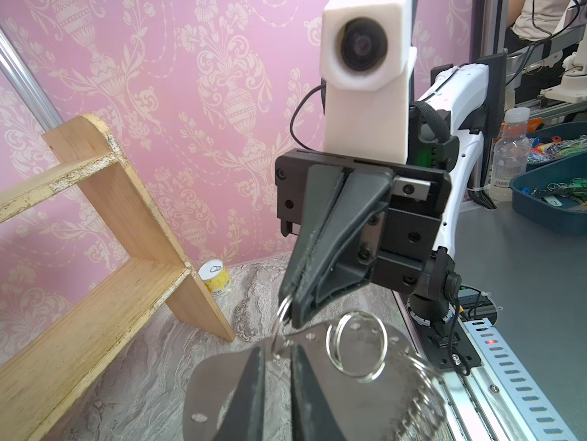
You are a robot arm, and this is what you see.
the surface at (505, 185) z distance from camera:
643 mm
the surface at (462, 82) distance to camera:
346 mm
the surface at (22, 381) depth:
331 mm
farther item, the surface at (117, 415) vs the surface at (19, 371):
the surface at (117, 415)
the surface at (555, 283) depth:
468 mm
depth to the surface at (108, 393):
531 mm
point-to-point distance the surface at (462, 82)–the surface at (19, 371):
747 mm
